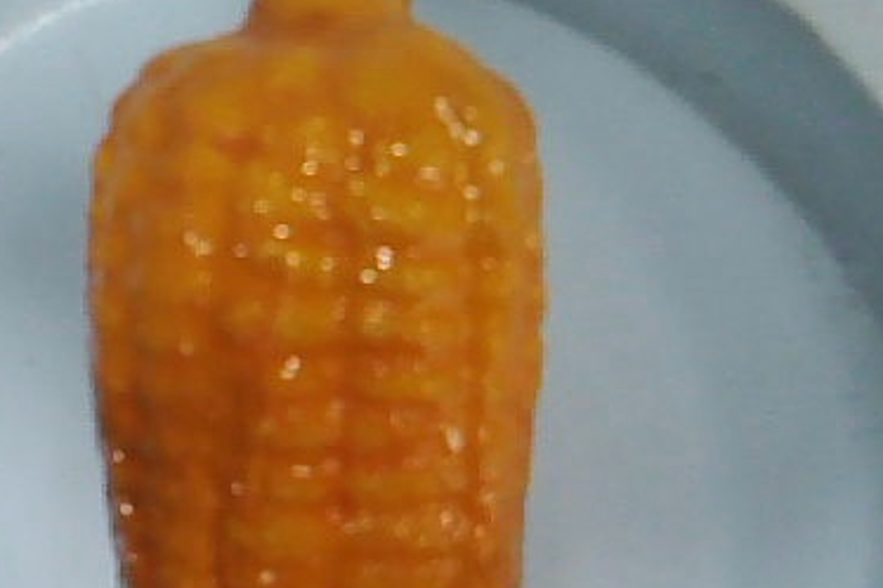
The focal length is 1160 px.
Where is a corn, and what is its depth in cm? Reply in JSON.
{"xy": [319, 192], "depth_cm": 8.9}
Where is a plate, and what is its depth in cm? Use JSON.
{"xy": [787, 473], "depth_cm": 15.6}
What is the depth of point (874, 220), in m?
0.140
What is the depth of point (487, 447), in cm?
9.6
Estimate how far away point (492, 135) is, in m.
0.094
